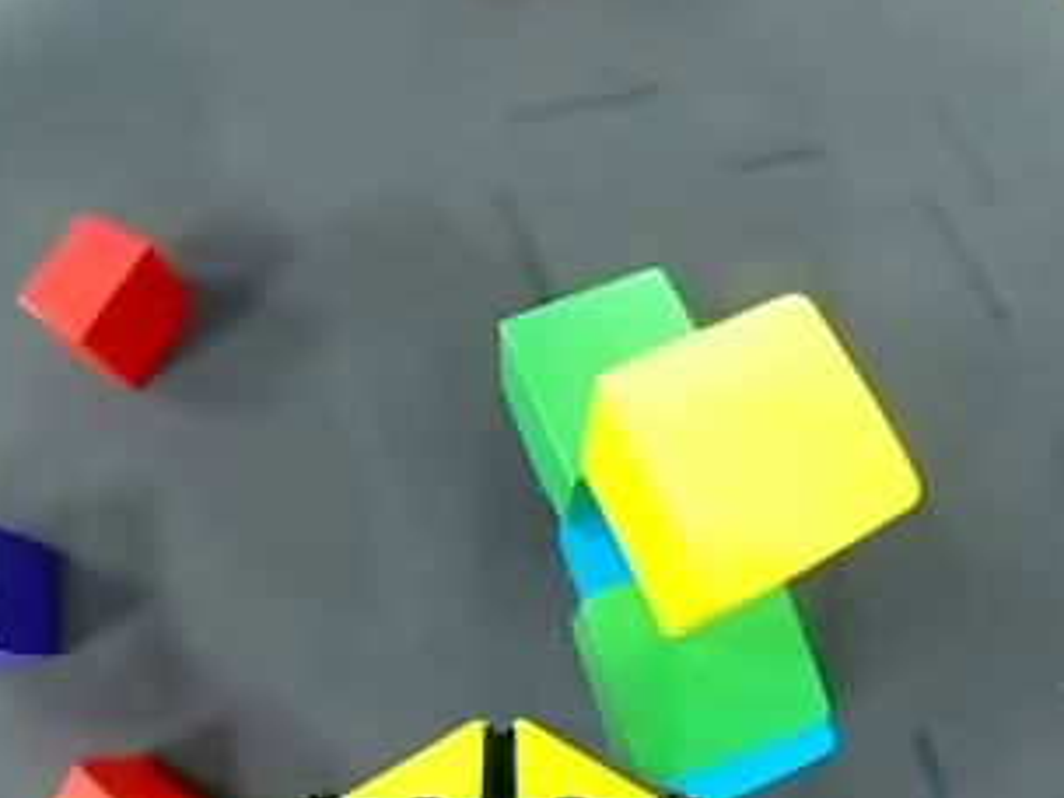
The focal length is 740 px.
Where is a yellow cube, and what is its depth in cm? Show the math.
Pixel: (740, 453)
Opposite edges: (683, 342), (797, 571)
Apparent size = √((797 - 683)² + (571 - 342)²) = 256 px
Real size ≈ 2.9 cm
Distance from the camera = focal length × real size / apparent size = 740 × 2.9 / 256 = 8.4 cm
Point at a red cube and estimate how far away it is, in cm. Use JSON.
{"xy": [103, 292], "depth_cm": 15.4}
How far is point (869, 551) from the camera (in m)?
0.165
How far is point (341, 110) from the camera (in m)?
0.208
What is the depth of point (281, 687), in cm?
15.6
